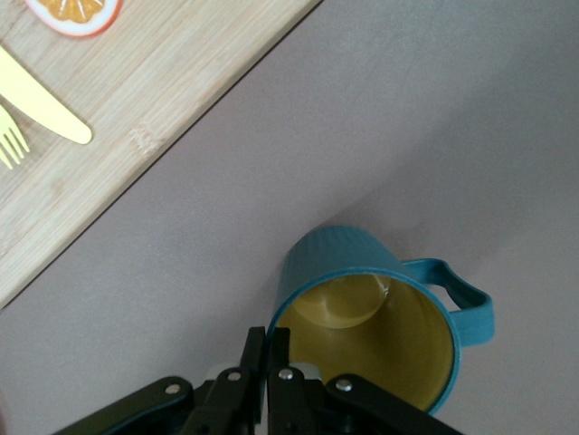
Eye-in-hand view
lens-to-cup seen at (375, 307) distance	23.0 cm
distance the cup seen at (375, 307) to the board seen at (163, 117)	18.0 cm
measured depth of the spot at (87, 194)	22.4 cm
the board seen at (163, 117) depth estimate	20.9 cm
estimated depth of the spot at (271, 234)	23.6 cm
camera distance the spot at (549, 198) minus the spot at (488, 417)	-3.4 cm
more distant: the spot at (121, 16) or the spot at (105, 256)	The spot at (105, 256)
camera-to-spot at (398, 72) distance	21.0 cm
